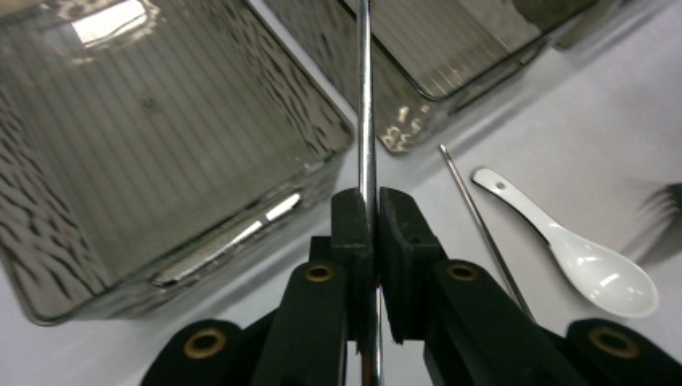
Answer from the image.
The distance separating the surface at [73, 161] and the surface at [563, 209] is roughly 14 inches.
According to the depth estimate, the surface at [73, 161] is 9 inches from the camera.
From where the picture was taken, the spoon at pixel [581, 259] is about 10 inches away.
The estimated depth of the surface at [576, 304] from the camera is 9 inches.
